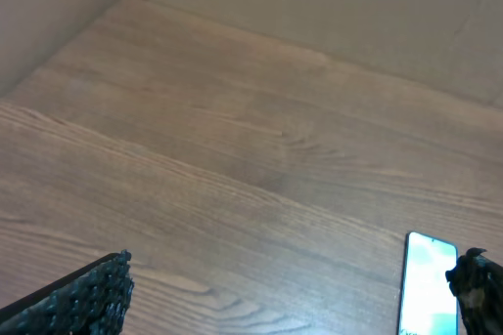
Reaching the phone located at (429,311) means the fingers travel 198 mm right, 299 mm down and 222 mm forward.
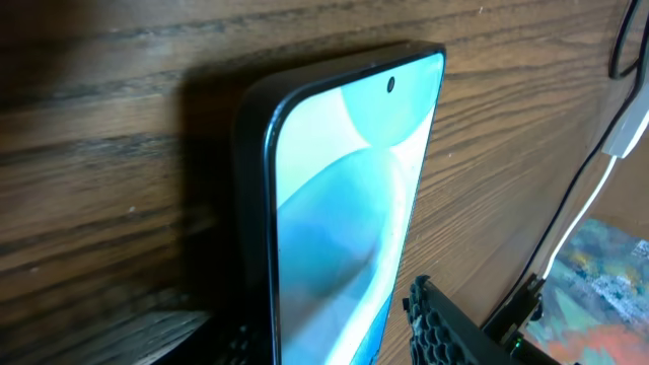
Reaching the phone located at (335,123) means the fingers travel 3 mm right, 55 mm up and 10 mm back.
